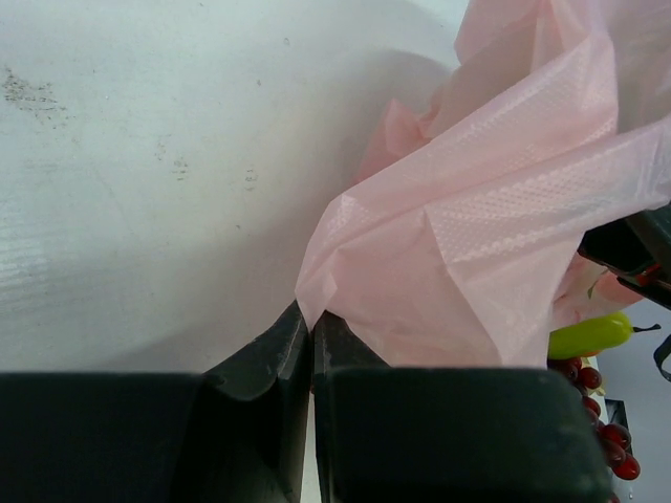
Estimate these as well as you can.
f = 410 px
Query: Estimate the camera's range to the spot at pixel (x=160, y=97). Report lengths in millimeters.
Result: 183 mm
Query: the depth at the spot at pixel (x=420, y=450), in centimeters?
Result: 3.0 cm
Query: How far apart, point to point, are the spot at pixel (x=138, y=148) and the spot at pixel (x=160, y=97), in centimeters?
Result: 2.8 cm
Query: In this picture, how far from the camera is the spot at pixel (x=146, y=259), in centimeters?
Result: 16.8 cm
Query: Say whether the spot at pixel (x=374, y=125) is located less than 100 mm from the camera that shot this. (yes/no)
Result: No
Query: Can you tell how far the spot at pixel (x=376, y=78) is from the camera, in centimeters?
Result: 30.3 cm
